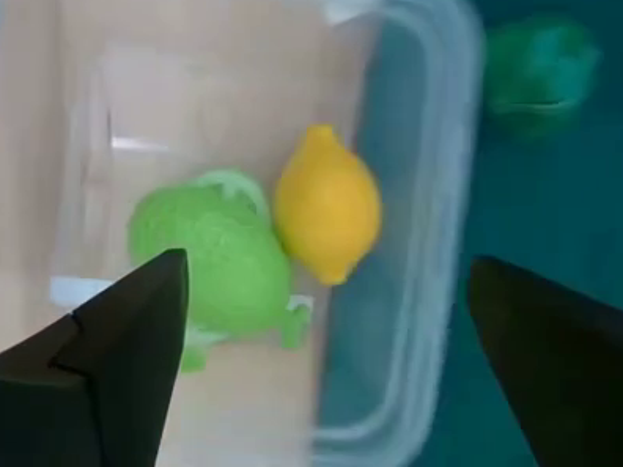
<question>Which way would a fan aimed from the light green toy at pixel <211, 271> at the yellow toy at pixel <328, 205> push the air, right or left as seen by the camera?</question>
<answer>Right.</answer>
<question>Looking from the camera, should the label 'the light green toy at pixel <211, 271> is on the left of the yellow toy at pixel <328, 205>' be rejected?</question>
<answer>No.</answer>
